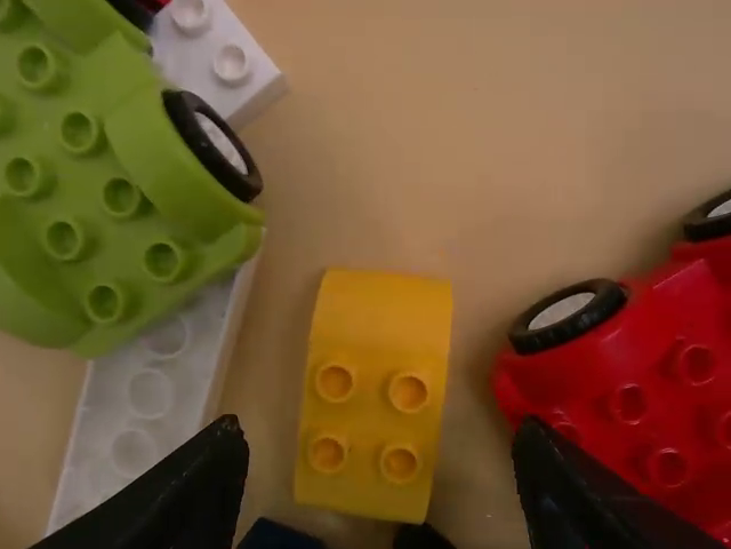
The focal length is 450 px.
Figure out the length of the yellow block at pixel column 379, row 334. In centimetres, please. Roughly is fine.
Roughly 6 centimetres at its longest.

